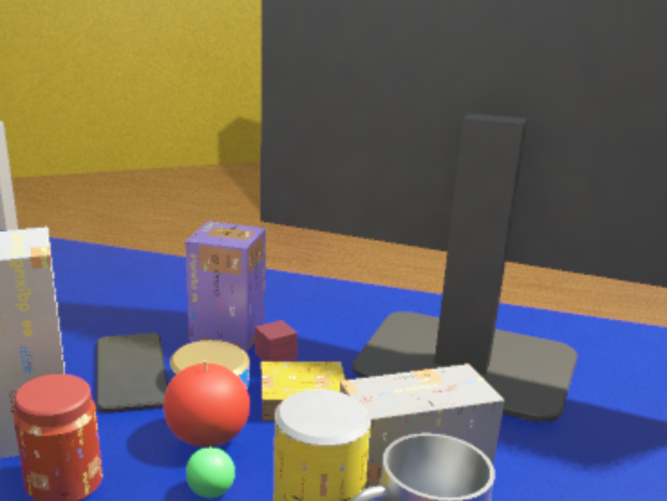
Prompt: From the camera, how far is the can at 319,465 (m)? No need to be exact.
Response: 0.58

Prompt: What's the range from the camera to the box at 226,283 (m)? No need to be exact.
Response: 0.88

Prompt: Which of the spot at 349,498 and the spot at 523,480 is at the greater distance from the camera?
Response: spot at 523,480

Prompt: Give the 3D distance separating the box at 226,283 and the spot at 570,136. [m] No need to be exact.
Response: 0.38

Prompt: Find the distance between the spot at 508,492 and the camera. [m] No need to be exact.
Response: 0.71

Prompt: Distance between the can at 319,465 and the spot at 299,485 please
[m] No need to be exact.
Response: 0.03

